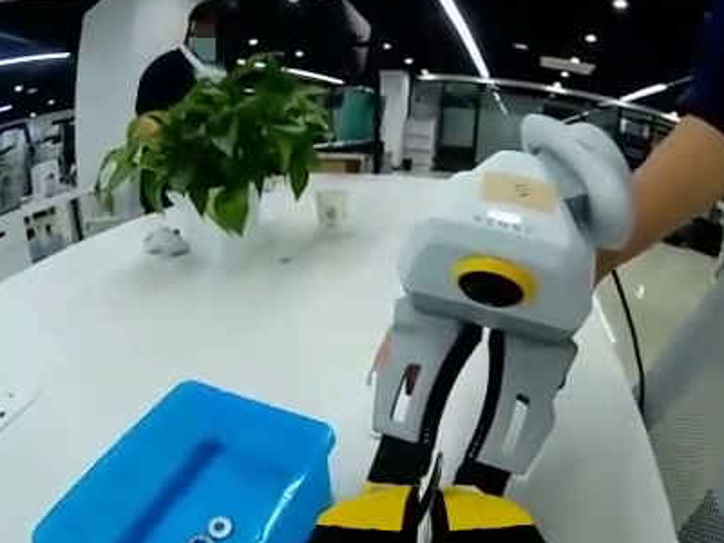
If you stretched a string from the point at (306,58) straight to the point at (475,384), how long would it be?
Roughly 5.692 m
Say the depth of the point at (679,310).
Roughly 2.100 m
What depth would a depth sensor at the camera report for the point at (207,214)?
Roughly 0.572 m
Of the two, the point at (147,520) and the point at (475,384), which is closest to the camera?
The point at (147,520)
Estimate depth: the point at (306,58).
Roughly 4.913 m
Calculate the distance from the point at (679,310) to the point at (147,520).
Roughly 3.152 m
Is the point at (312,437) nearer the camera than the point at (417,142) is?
Yes
